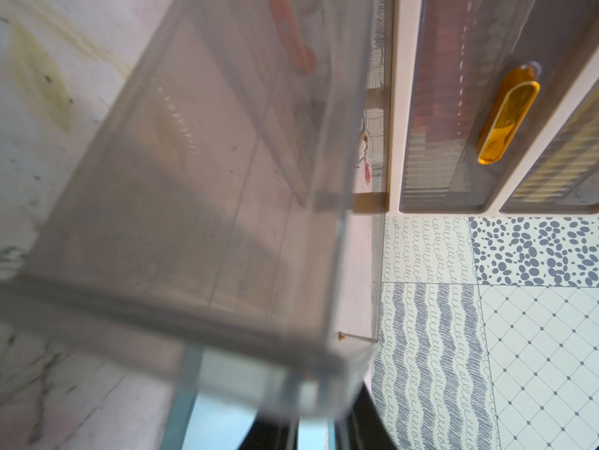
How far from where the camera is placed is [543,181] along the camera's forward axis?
16.4 cm

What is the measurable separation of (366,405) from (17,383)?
90 millimetres

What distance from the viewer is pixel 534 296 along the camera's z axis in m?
0.56

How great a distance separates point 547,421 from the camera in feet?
1.62

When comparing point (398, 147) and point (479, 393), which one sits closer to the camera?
point (398, 147)

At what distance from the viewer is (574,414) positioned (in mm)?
478

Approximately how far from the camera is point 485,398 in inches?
21.54

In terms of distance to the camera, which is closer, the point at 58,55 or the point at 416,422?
the point at 58,55

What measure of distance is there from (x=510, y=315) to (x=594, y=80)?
0.63m

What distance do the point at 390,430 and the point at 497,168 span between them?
0.67 meters

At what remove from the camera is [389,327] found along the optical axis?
0.67 metres

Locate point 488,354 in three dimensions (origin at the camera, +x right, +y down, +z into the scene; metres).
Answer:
(0.443, 0.284, 0.566)

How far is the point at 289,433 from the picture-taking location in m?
0.08

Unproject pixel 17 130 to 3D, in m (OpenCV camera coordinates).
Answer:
(-0.074, -0.023, 0.071)

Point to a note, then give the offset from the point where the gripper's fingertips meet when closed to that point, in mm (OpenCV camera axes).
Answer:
[218,425], offset (-44, 37, 24)

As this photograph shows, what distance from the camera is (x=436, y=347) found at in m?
0.61

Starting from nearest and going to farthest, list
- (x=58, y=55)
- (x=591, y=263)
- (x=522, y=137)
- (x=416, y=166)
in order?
(x=58, y=55)
(x=522, y=137)
(x=416, y=166)
(x=591, y=263)

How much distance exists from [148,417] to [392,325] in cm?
67.4
